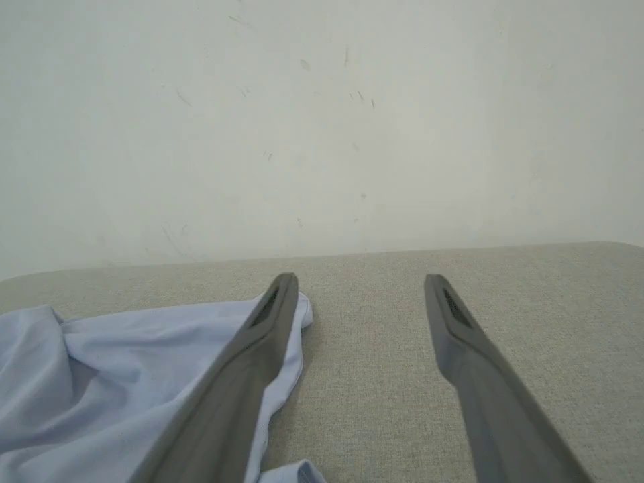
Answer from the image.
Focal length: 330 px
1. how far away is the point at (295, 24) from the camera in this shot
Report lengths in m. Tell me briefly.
The camera sees the point at (295, 24) at a depth of 0.466 m.
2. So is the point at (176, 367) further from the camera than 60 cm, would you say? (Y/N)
N
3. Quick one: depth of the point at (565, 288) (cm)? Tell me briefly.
The point at (565, 288) has a depth from the camera of 35.6 cm.
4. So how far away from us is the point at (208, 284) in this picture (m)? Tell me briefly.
The z-distance from the camera to the point at (208, 284) is 0.463 m.
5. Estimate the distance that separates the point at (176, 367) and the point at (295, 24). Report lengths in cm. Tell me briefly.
The point at (176, 367) and the point at (295, 24) sit about 45.4 cm from each other.
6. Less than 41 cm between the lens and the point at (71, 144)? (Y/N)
N
